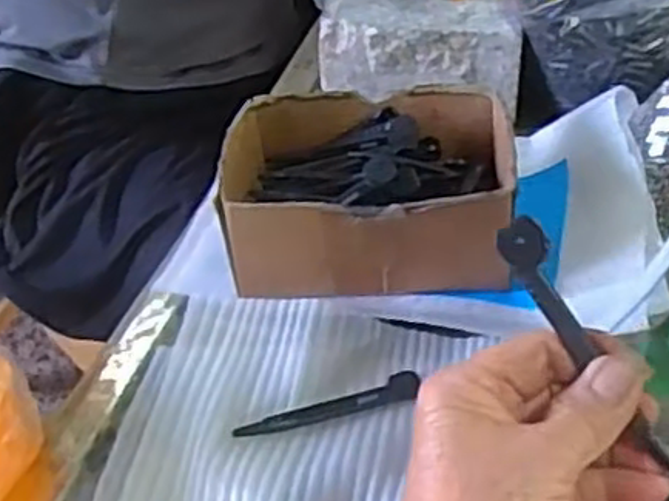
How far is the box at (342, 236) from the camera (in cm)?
56.9
